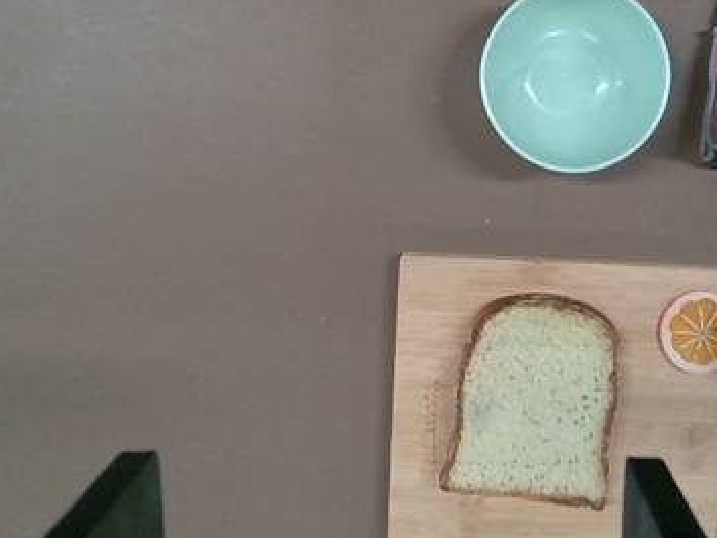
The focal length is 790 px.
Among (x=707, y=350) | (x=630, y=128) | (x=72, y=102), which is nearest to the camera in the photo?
(x=630, y=128)

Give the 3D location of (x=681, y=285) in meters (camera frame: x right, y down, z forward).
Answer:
(0.222, 0.012, 0.524)

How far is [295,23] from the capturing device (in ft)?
1.760

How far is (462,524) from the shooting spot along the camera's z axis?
0.574 meters

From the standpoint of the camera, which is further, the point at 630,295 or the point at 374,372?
the point at 374,372

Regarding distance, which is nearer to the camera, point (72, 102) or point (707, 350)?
point (707, 350)

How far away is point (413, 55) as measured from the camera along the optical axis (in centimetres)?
53.1

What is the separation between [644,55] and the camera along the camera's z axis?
47.5 cm

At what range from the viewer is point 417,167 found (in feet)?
1.788

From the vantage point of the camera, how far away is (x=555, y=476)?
56.0cm

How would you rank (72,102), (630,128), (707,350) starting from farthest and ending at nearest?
(72,102)
(707,350)
(630,128)

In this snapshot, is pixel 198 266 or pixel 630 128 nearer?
pixel 630 128

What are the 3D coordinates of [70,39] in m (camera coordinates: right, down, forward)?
(-0.199, -0.160, 0.556)

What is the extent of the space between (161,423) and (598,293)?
0.326 meters

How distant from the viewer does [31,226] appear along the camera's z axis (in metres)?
0.583

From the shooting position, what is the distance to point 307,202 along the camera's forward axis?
558 mm

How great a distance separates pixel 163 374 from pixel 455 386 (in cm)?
21.0

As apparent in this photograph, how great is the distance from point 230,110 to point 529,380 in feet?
0.920

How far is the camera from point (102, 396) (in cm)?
60.0

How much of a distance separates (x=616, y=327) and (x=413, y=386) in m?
0.147

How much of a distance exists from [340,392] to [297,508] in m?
0.093

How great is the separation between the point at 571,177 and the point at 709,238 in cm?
10.7

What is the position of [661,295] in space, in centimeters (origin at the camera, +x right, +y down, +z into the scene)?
(20.9, 1.9, 52.7)
